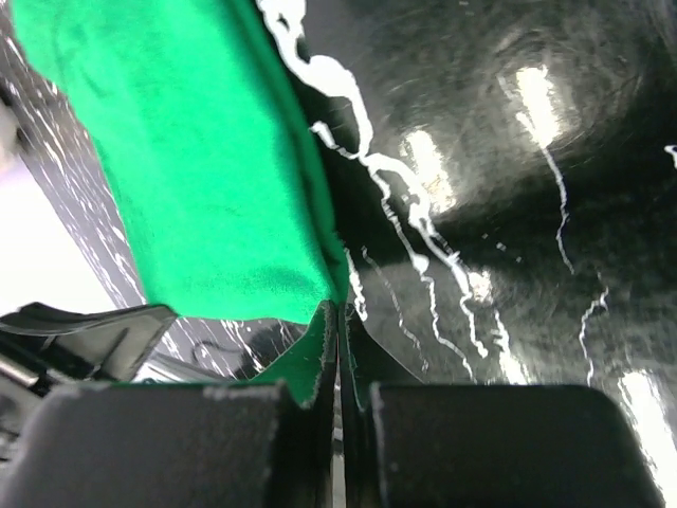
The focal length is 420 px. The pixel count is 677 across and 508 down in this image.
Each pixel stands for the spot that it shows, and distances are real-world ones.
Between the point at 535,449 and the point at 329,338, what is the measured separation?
7.9 cm

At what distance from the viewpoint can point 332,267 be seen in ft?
0.556

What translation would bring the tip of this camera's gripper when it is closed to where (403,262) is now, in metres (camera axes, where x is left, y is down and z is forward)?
(-0.024, -0.018, 0.005)

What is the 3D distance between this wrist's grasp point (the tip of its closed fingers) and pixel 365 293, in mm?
33

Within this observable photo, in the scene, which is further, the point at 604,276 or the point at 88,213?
the point at 88,213

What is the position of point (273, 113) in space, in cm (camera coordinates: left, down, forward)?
(2.5, -5.1, 14.6)

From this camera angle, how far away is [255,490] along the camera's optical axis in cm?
3.1

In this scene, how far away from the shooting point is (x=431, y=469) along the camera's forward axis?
30mm

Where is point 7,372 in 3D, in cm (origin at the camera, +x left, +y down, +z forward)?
(23.5, 7.9, 28.7)

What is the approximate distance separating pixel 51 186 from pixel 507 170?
0.682 m

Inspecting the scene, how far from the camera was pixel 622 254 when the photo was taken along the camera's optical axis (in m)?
0.099

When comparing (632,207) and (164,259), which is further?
(164,259)

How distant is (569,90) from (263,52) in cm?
10.1

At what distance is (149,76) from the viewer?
18.1cm

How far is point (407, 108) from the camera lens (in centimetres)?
12.1

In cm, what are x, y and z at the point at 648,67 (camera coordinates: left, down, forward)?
(-5.9, -3.7, 7.9)

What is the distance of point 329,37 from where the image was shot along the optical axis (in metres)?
0.128

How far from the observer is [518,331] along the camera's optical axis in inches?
5.19

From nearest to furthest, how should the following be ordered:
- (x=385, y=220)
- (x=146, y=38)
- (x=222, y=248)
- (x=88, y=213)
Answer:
(x=385, y=220) → (x=146, y=38) → (x=222, y=248) → (x=88, y=213)

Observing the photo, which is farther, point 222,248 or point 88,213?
point 88,213

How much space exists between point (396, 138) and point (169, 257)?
186 millimetres

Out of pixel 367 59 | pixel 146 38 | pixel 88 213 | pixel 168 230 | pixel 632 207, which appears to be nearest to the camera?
pixel 632 207

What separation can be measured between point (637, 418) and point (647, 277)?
0.047 meters

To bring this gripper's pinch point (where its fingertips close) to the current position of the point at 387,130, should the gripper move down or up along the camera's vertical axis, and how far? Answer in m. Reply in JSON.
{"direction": "up", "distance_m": 0.059}

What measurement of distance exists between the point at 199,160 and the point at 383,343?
118mm

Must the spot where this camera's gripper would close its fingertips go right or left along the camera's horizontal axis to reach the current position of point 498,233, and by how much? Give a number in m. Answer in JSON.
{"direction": "right", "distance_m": 0.047}

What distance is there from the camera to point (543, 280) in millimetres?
117
